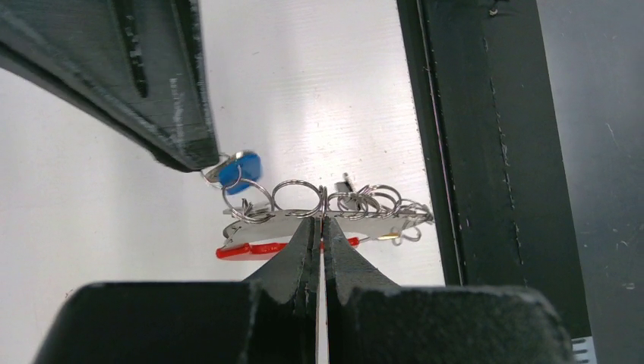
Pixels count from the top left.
quick q: pixel 73,30 under 5 cm from the cam?
A. Yes
B. No
B
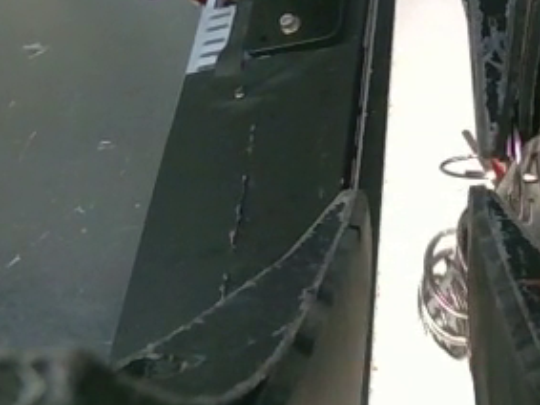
quick q: pixel 254,144 under 90 cm from the cam?
A. Yes
B. No
A
